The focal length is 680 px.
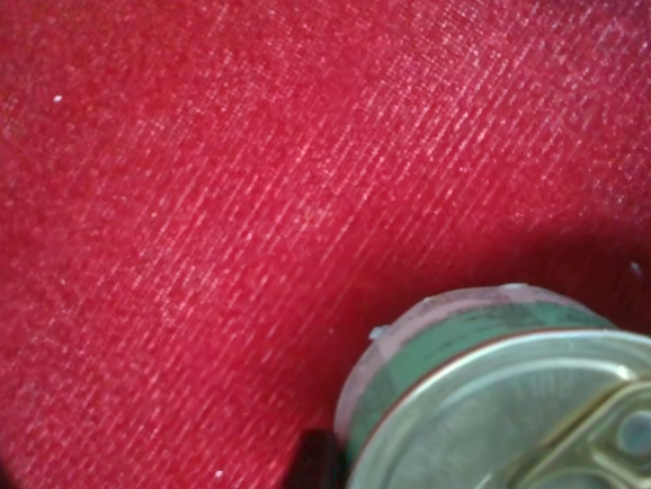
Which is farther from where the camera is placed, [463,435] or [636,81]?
[636,81]

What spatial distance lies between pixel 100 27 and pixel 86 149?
0.068 ft

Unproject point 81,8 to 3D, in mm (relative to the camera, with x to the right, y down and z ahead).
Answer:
(-41, -40, 116)

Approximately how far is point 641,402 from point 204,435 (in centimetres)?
7.6

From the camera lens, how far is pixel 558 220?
0.406 ft

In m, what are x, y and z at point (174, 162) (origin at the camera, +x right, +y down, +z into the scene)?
(-0.027, -0.014, 0.121)

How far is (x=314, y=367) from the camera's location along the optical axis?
0.127 meters

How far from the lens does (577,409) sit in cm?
9.0

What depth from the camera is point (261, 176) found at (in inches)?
4.79

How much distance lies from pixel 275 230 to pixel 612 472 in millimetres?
65

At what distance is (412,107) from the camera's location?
120mm

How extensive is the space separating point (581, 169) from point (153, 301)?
8.0 centimetres

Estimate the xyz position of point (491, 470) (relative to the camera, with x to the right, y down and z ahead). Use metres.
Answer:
(0.022, 0.030, 0.090)

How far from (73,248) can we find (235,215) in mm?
29

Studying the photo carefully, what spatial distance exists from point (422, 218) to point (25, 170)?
0.070 metres

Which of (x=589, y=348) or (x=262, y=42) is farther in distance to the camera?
(x=262, y=42)

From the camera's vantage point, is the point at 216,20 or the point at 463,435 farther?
the point at 216,20

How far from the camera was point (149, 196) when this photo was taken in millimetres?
121

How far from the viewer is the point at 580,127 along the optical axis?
12.1 centimetres

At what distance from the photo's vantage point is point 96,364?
0.412 ft

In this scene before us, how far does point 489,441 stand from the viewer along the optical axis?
90 millimetres
